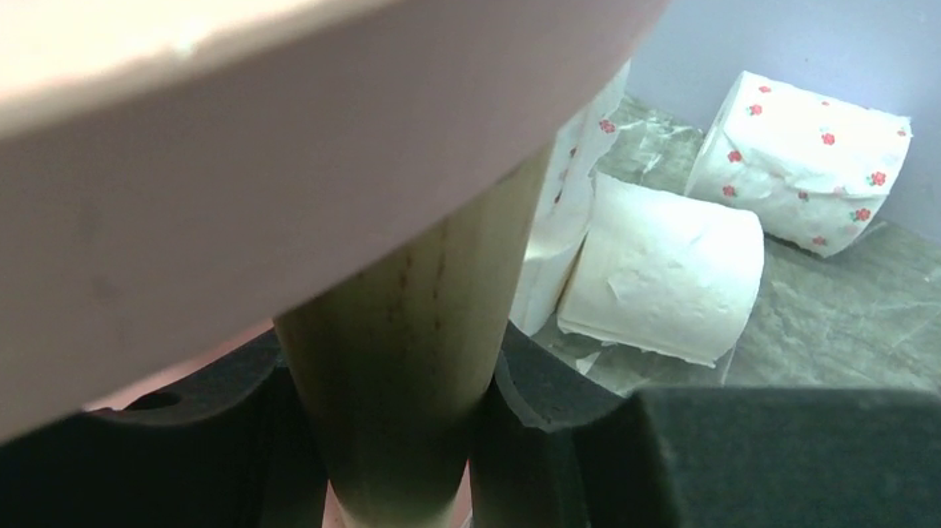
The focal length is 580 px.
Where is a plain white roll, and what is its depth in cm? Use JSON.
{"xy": [662, 285], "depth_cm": 34.5}
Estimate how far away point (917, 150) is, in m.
0.44
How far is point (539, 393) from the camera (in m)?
0.08
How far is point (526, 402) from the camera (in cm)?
7.4
